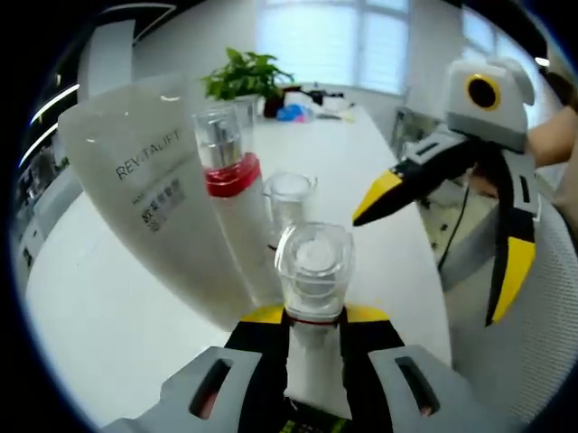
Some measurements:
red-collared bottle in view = yes
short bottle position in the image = [289, 198]
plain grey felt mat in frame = no
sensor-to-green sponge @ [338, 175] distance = green sponge not found
